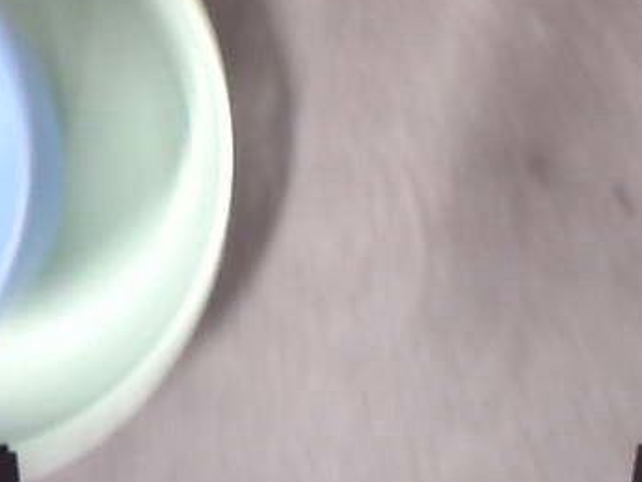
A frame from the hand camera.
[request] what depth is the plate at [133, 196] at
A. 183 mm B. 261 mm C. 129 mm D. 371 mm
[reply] B. 261 mm
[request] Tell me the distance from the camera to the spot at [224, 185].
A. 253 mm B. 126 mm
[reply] A. 253 mm
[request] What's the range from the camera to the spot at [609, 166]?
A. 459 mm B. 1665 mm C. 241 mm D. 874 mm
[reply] C. 241 mm
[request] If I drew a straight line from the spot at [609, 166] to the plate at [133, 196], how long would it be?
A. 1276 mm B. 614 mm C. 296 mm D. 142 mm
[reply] D. 142 mm
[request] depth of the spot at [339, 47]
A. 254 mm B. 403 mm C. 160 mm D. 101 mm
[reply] A. 254 mm
